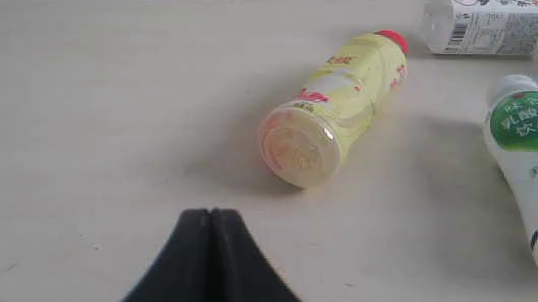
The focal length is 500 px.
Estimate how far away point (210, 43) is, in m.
0.562
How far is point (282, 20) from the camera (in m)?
0.615
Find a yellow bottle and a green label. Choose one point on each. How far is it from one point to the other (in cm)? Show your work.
Yellow bottle: at (307, 136), depth ≈ 32.6 cm
Green label: at (514, 117), depth ≈ 34.6 cm
Gap across the image ≈ 14.4 cm
Depth gap = 34.6 − 32.6 = 2.0 cm
Straight-line distance = √(gap across the image² + depth gap²) = √(14.4² + 2.0²) = 14.5 cm
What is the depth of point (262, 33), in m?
0.588
